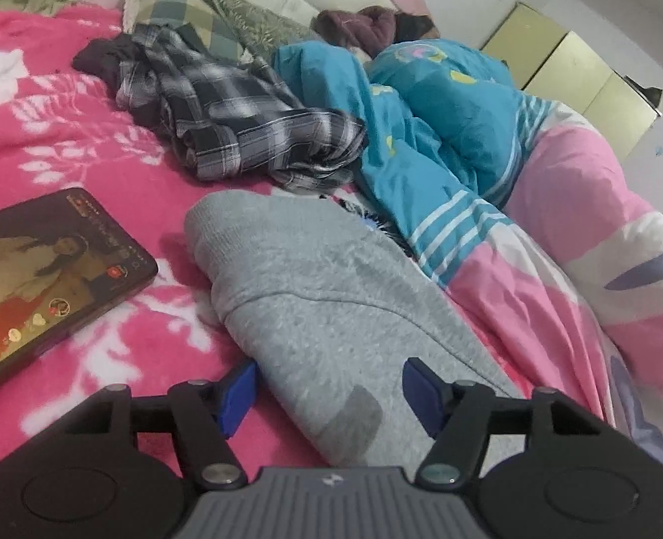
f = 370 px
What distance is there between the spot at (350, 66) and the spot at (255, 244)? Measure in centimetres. around 49.8cm
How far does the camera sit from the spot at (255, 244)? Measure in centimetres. around 18.1cm
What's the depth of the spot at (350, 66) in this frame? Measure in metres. around 0.552m
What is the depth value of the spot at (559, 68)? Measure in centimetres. around 154.6cm
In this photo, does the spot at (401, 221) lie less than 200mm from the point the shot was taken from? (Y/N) N
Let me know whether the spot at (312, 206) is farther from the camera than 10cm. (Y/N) Y
